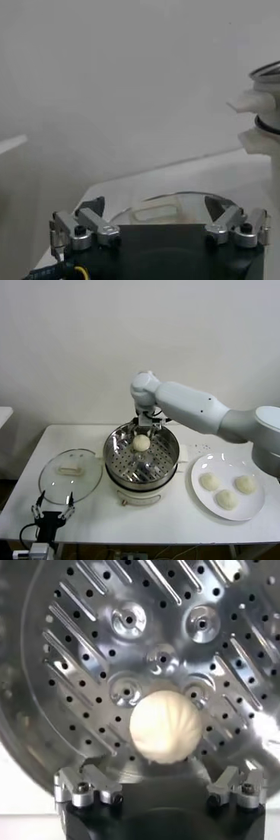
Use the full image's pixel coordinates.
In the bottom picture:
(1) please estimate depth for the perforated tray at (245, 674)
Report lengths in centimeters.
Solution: 26.2cm
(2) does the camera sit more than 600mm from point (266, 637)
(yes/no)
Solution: No
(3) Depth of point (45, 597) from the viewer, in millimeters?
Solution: 234mm
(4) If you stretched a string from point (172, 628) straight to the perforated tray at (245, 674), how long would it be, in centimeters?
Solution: 9.2cm
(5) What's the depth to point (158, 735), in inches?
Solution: 9.2in
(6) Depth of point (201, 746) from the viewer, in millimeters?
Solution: 289mm
